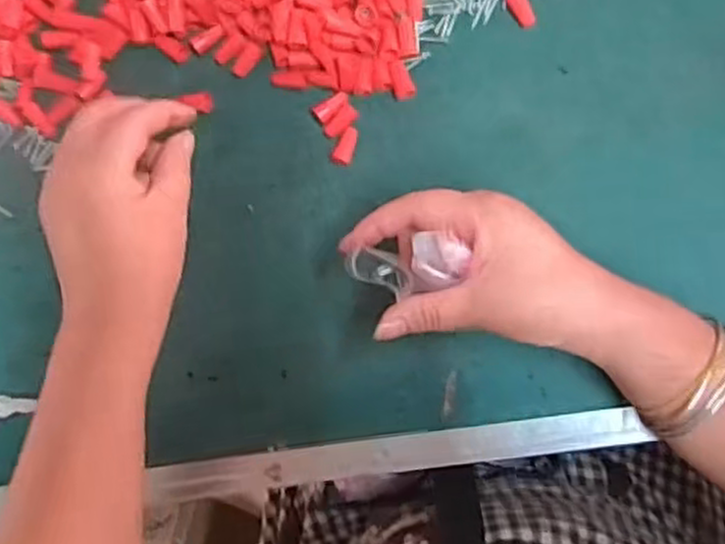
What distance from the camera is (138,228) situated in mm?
382

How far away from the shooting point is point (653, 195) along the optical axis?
43.3 centimetres

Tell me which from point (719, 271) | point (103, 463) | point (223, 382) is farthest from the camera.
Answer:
point (223, 382)

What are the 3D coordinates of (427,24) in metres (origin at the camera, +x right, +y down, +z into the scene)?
(0.039, -0.149, 0.460)

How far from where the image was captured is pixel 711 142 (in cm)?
42.6

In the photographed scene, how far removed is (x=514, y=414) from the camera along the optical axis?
43.5cm

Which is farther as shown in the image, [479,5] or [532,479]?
[532,479]

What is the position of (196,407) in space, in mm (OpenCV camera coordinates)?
(-100, 81, 469)

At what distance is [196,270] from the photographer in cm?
48.4

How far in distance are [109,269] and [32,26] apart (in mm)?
228

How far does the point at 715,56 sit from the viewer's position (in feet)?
1.41

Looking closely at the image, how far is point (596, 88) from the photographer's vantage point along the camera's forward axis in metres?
0.44

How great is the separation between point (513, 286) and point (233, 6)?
0.25 metres

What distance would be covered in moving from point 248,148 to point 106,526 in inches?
9.08

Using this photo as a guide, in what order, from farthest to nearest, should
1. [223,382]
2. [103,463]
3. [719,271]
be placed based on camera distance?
[223,382], [719,271], [103,463]

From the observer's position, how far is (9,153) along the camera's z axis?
0.52 metres

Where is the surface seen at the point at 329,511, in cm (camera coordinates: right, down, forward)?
(-2.4, 17.0, 55.0)

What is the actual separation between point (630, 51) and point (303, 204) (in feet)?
0.70

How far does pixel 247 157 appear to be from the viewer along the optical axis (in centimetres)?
48.1

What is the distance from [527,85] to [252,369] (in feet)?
0.77

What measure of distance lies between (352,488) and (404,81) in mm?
289

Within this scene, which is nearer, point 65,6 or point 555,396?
point 555,396
